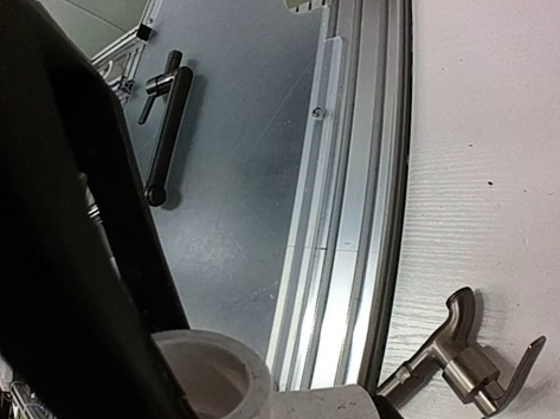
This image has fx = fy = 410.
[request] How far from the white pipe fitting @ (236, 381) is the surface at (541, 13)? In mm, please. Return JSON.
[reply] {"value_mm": 340}
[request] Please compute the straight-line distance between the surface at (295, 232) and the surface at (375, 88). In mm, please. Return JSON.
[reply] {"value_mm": 142}
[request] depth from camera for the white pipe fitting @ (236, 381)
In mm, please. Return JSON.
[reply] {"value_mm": 77}
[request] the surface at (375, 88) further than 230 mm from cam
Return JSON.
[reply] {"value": true}
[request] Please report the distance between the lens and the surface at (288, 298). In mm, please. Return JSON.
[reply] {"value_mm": 332}
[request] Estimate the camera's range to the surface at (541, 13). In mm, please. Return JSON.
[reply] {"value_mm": 255}
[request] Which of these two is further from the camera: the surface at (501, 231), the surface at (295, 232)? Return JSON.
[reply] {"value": "surface at (295, 232)"}
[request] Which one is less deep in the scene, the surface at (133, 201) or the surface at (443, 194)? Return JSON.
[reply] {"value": "surface at (133, 201)"}
